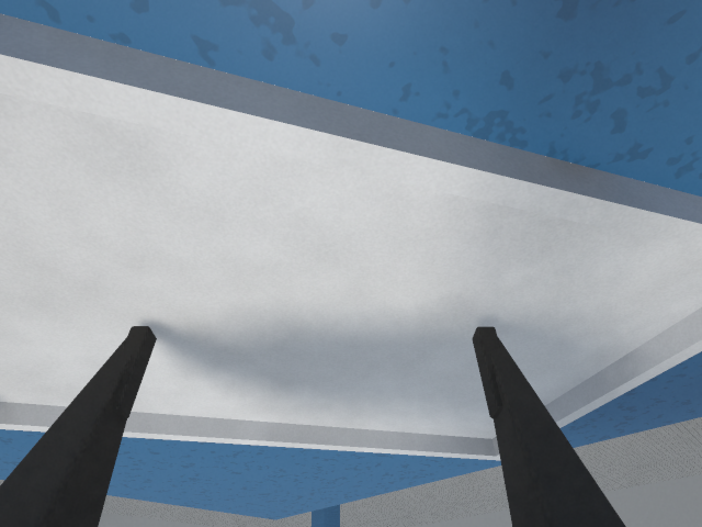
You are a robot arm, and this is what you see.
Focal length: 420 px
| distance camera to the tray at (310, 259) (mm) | 112 |
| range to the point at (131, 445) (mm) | 227 |
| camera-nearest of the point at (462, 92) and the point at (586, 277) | point at (462, 92) |
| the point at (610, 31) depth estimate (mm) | 73 |
